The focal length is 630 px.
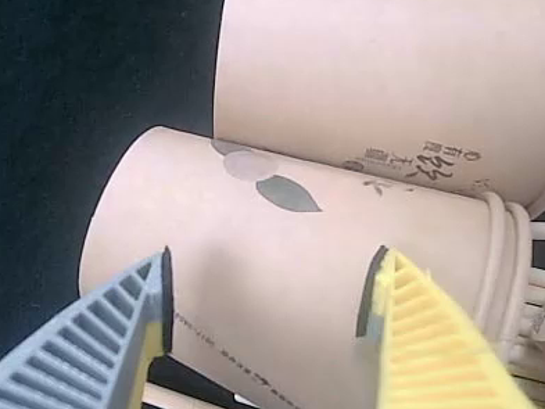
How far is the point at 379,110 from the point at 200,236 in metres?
0.054

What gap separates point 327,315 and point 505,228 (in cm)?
4.5

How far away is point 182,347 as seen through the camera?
157mm

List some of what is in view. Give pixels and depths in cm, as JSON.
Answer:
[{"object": "paper cup", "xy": [280, 233], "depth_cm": 14.7}]

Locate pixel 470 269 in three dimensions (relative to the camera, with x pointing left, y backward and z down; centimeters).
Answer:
(-4.2, -13.8, 1.4)

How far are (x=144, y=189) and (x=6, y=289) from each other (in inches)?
2.68

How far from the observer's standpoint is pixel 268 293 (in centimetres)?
14.4

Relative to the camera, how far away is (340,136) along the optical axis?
0.163 metres

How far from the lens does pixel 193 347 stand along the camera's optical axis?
0.508 ft

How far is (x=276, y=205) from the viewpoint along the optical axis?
15.0 centimetres

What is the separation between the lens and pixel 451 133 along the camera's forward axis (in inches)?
6.21

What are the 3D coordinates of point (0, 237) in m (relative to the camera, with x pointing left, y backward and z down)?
(0.085, -0.193, 0.010)

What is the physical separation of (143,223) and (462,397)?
0.087 m

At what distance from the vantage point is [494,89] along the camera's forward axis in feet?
0.501

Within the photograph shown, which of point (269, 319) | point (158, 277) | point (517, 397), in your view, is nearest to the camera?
point (517, 397)

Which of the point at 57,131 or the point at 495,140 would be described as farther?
the point at 57,131

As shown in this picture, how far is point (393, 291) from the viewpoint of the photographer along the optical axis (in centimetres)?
11.8

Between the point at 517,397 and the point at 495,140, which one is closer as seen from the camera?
the point at 517,397
